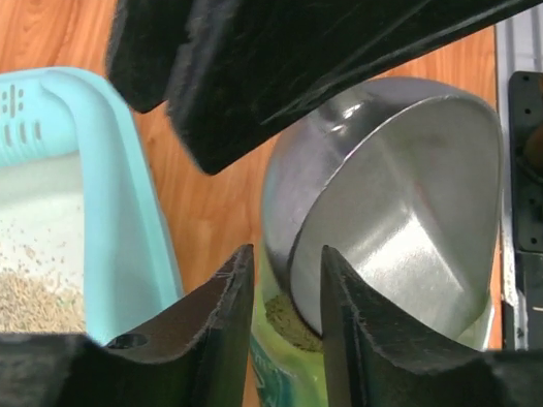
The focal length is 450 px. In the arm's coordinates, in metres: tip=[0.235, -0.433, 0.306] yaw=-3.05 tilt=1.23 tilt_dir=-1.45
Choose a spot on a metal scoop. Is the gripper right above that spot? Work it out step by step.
Metal scoop: pixel (391, 220)
Spot straight below the gripper: (285, 255)
Gap right in the picture ≈ 0.039 m
Gap up in the picture ≈ 0.019 m
Picture right, in the arm's axes = (cos(yaw), sin(yaw)) = (cos(-3.05), sin(-3.05)) = (-0.996, -0.091)
Picture up, in the arm's axes = (-sin(yaw), cos(yaw)) = (0.091, -0.996)
Move = gap right * picture right + gap up * picture up = 0.039 * (-0.996, -0.091) + 0.019 * (0.091, -0.996) = (-0.037, -0.022) m
Target = tip + move = (0.235, -0.433) + (-0.037, -0.022) = (0.198, -0.455) m
Length of the move = sqrt((-0.037)^2 + (-0.022)^2) = 0.043 m
Lined up (within 0.02 m)? 0.043 >= 0.02, so no
